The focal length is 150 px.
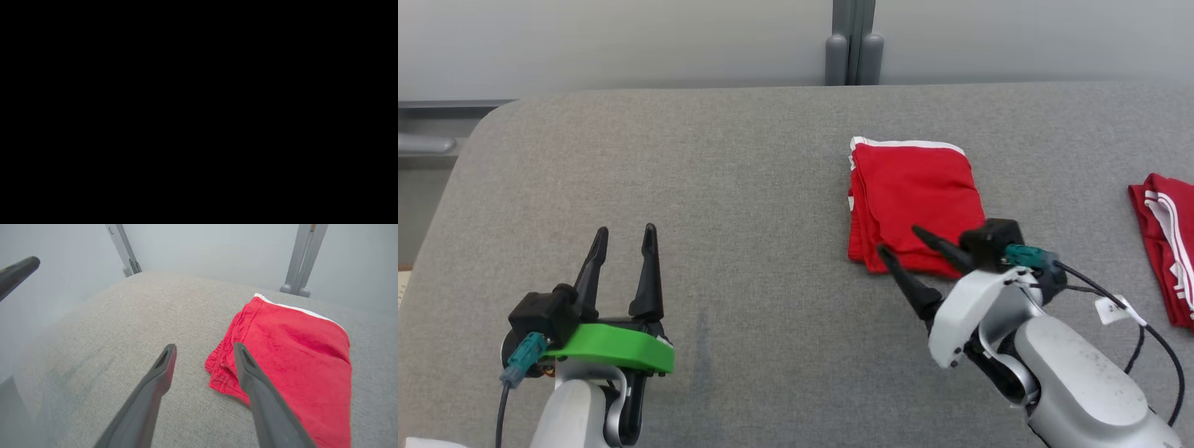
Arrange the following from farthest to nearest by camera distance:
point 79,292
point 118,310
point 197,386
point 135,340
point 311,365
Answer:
point 79,292 > point 118,310 > point 135,340 > point 197,386 > point 311,365

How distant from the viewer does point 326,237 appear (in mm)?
441

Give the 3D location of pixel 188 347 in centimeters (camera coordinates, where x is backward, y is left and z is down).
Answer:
(-26.1, 1.7, 2.1)

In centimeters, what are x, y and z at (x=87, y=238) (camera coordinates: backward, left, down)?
(-77.8, 57.9, -50.8)

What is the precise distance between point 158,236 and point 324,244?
749mm

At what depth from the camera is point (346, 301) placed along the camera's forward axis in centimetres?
51.1

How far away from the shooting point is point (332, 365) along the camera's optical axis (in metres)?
0.17

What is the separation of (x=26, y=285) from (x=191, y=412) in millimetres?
908

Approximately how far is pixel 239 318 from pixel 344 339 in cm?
13.5

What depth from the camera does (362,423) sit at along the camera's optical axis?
155 millimetres

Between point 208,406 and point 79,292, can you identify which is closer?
point 208,406

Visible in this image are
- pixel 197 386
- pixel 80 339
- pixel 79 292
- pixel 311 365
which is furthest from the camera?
pixel 79 292

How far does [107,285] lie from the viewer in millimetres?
938

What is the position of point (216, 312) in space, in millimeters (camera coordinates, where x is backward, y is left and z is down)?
(-318, -37, -48)

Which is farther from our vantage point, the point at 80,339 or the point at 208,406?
the point at 80,339

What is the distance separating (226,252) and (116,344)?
590 millimetres

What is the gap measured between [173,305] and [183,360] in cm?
16.0

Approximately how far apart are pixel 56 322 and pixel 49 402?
0.26 metres

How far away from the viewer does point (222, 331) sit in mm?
275

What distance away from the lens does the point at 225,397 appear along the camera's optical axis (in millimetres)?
197

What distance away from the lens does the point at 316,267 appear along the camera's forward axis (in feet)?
1.66

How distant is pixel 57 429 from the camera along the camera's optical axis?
0.22m

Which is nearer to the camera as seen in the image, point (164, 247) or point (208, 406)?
point (208, 406)
